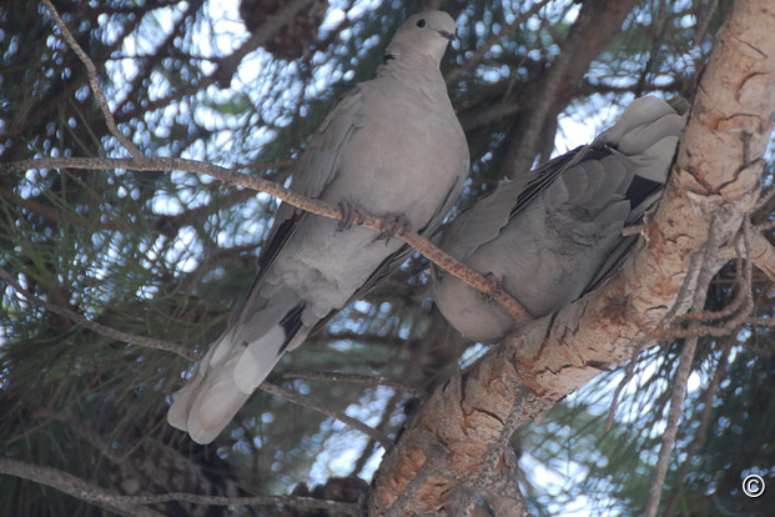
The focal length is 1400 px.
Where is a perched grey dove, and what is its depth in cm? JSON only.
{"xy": [322, 255], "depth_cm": 91.6}
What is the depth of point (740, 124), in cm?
63.5
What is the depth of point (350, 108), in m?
0.898
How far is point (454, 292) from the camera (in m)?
0.863
